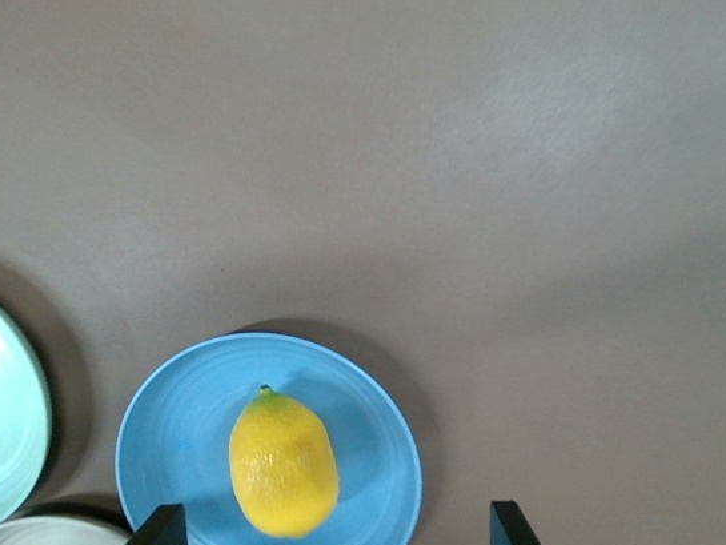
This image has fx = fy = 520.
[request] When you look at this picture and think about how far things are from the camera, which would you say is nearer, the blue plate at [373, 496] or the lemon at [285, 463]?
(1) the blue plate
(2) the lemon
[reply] 2
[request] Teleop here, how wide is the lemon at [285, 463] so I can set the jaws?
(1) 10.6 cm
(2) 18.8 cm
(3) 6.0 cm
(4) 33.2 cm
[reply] 3
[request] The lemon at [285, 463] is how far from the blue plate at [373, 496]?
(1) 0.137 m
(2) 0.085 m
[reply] 2
